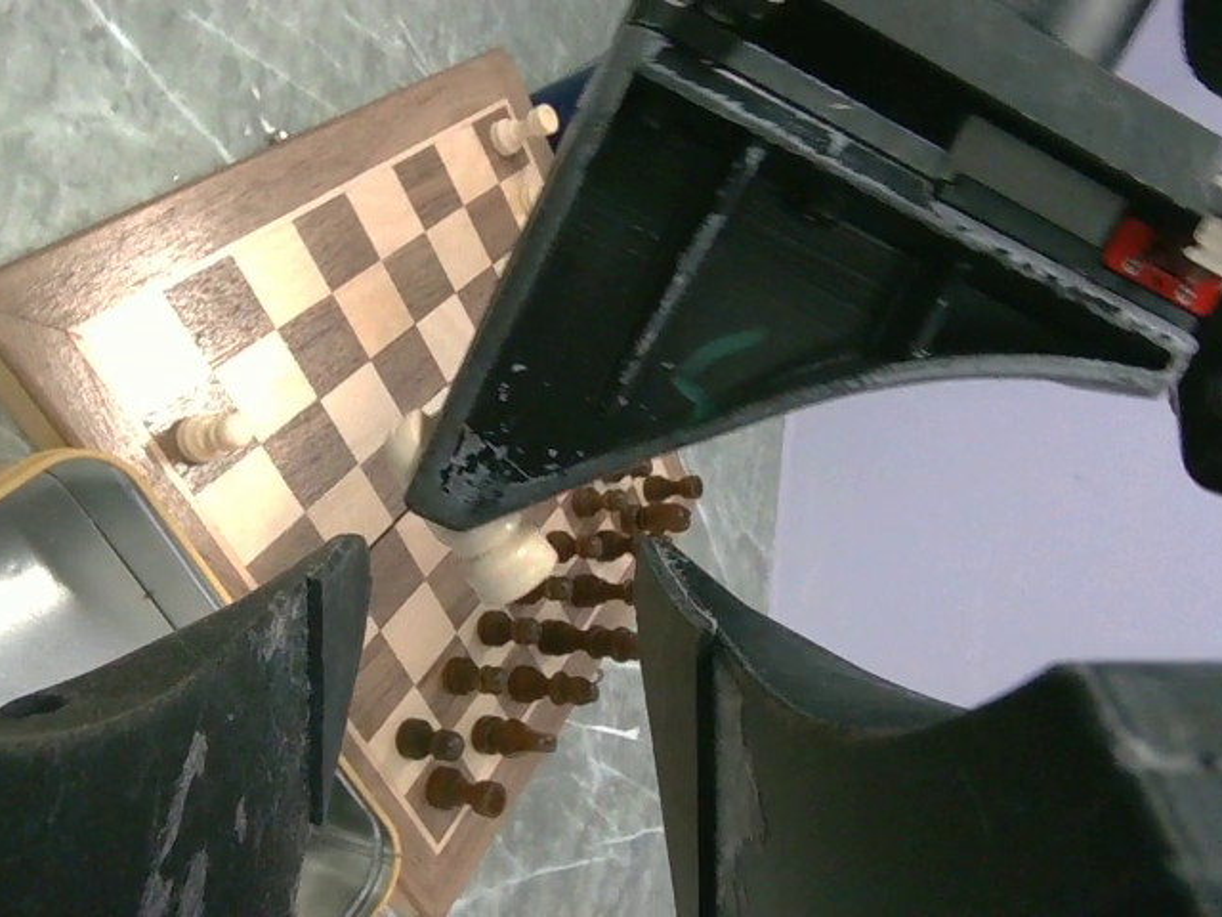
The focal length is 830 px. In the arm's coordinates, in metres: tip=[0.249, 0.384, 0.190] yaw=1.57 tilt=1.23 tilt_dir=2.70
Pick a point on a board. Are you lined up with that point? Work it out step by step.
Board: pixel (279, 323)
Where the gripper would land, going straight down: (80, 565)
Error right in the image: about 0.053 m
Error up in the image: about 0.087 m
Image right, in the arm's axes = (cos(yaw), sin(yaw)) = (cos(1.57), sin(1.57)) = (0.001, 1.000)
Image up, in the arm's axes = (-sin(yaw), cos(yaw)) = (-1.000, 0.001)
Move = error right * image right + error up * image up = 0.053 * (0.001, 1.000) + 0.087 * (-1.000, 0.001) = (-0.087, 0.053) m
New position = tip + move = (0.249, 0.384) + (-0.087, 0.053) = (0.162, 0.437) m
Length of the move = sqrt((-0.087)^2 + 0.053^2) = 0.102 m
Lined up (within 0.02 m)? 0.102 >= 0.02, so no
